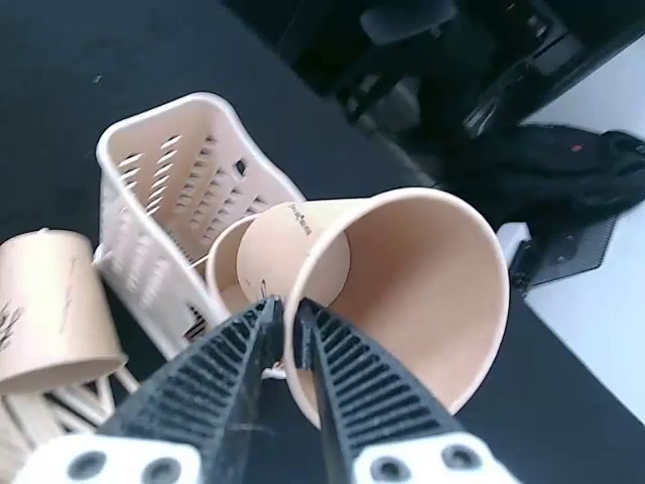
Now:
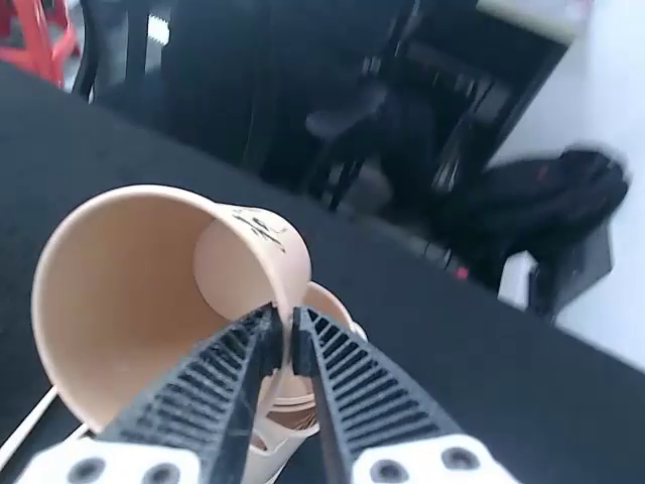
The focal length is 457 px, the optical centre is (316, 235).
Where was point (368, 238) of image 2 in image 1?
[385, 174]
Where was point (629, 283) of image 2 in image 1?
[608, 284]
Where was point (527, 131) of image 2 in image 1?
[577, 99]
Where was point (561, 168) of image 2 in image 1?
[597, 149]
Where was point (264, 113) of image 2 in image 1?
out of view
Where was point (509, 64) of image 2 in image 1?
[590, 21]
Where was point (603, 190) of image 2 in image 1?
[624, 187]
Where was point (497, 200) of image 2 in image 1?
[519, 162]
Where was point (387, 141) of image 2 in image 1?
[435, 65]
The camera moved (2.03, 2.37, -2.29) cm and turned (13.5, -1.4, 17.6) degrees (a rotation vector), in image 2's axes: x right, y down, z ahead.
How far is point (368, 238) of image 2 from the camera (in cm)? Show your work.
In image 1: (385, 174)
Lens distortion: small
Corrected for the turn = (385, 174) rotated by (-13.5, 1.4, -17.6) degrees = (390, 261)
Shift in y = 261 - 238 = 23 px
Pixels from centre = 261 - 235 = 26 px
Depth = (focal length * move down - pixels from centre * move ahead) / shift = (457 * 2.37 - 26 * (-2.29)) / 23 = (1083.09 - (-59.54)) / 23 = 1142.63 / 23 = 49.7 cm
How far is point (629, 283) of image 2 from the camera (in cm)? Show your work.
In image 1: (608, 284)
Lens distortion: small
Corrected for the turn = (608, 284) rotated by (-13.5, 1.4, -17.6) degrees = (651, 298)
Shift in x = 651 - 629 = 22 px
Pixels from centre = 651 - 316 = 335 px
Depth = (focal length * move right - pixels from centre * move ahead) / shift = (457 * 2.03 - 335 * (-2.29)) / 22 = (927.71 - (-767.15)) / 22 = 1694.86 / 22 = 77.0 cm
